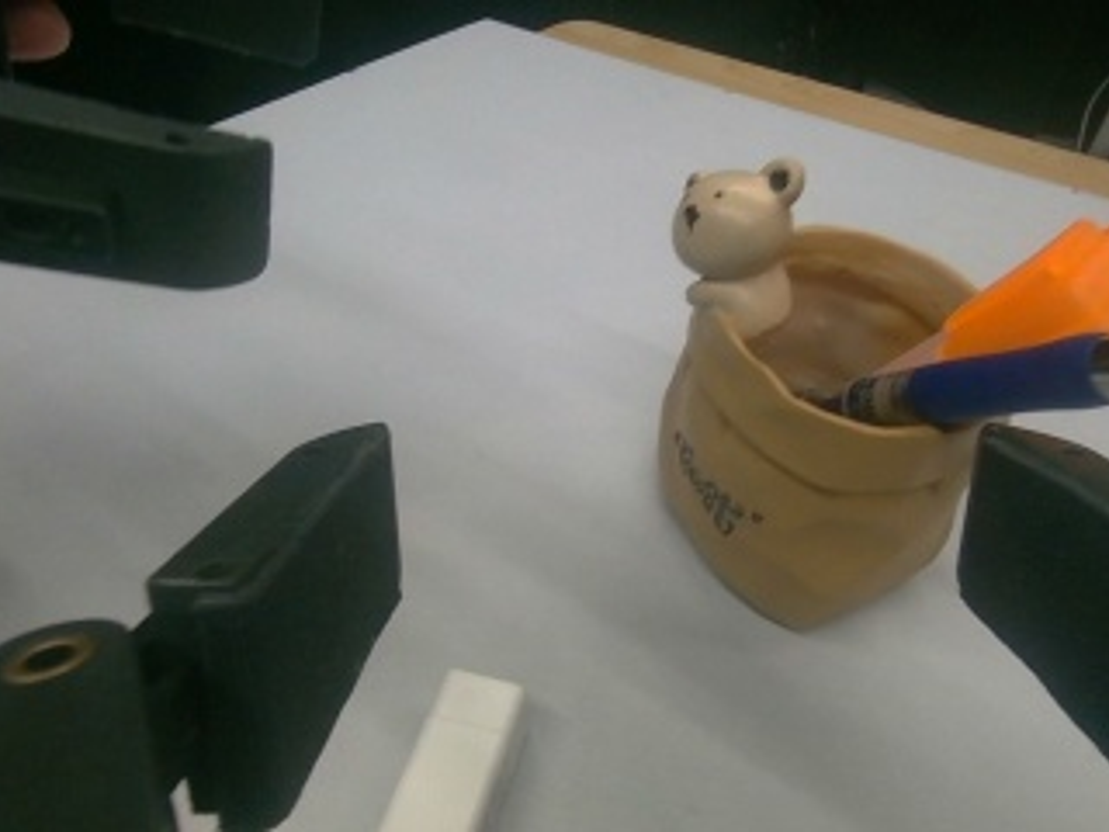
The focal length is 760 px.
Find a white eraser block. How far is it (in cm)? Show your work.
Pixel: (445, 799)
Opposite edges: (416, 743), (505, 782)
Size in the image = sqrt((505 - 416)^2 + (782 - 743)^2) = 97 px
Physical size: about 2.1 cm
Distance from the camera = focal length * physical size / size in the image = 760 * 2.1 / 97 = 16.5 cm
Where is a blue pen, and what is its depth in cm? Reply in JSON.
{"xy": [1089, 372], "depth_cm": 11.2}
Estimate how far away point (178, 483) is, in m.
0.23
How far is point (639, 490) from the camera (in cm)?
23.6
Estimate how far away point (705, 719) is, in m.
0.18
